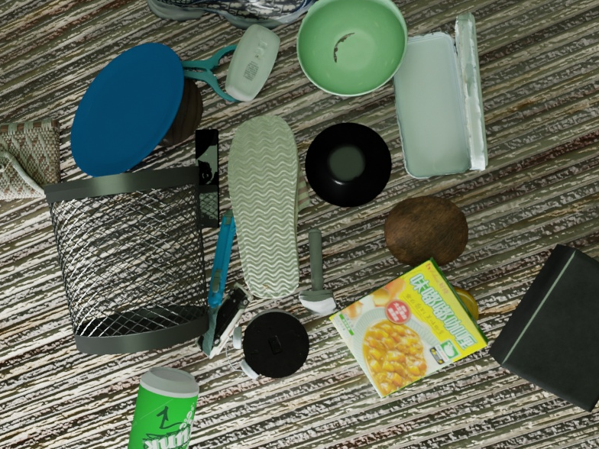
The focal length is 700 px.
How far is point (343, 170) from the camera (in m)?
0.969
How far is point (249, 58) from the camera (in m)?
1.017
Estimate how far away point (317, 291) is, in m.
0.973
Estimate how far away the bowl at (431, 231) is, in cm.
97.7
